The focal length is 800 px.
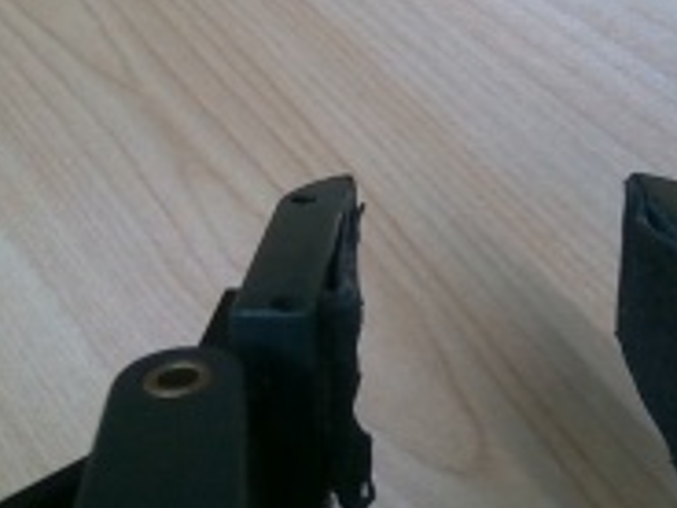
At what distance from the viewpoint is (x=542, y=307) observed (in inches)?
5.13

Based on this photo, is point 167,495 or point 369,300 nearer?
point 167,495

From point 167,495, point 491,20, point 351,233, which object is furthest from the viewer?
point 491,20

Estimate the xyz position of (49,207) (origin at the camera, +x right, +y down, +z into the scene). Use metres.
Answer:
(-0.057, -0.010, 0.166)

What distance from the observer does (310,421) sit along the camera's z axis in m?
0.07

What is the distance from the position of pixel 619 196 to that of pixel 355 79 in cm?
5.5

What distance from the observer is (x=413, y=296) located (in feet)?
0.45

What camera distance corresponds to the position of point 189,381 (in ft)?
0.24

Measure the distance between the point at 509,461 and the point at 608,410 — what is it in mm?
17

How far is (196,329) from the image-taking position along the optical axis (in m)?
0.15

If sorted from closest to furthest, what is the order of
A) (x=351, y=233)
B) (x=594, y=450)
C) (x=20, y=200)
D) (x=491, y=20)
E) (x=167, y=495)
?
(x=167, y=495) < (x=351, y=233) < (x=594, y=450) < (x=491, y=20) < (x=20, y=200)

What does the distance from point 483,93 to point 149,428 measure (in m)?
0.10

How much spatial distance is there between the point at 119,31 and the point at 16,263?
52 mm

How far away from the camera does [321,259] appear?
0.265 feet

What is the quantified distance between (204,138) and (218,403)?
99mm

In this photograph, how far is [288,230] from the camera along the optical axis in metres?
0.09

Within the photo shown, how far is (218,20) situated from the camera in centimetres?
16.6

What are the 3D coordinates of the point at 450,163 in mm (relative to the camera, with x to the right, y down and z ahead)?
(20, -16, 142)

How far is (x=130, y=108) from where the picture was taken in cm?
16.6

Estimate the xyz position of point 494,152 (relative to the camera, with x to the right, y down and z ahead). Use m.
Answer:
(0.028, -0.018, 0.140)

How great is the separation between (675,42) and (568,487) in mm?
79

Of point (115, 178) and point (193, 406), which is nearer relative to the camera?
point (193, 406)

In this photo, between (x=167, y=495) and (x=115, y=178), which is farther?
(x=115, y=178)
